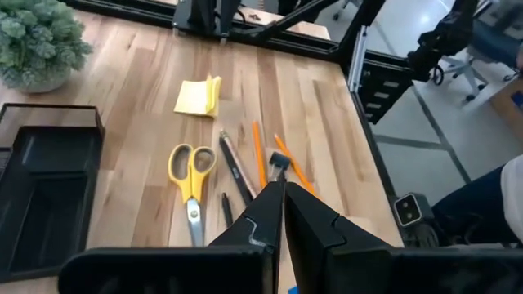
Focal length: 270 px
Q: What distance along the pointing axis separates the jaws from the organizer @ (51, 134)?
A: 26.2 cm.
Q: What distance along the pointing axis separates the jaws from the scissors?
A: 27.4 cm.
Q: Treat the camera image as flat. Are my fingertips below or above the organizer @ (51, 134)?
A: Below.
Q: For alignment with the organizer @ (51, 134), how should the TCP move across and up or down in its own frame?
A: Left by 31.5 cm; down by 5.2 cm.
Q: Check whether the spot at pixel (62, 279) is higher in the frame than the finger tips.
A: No.
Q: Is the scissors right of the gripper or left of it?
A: Left.
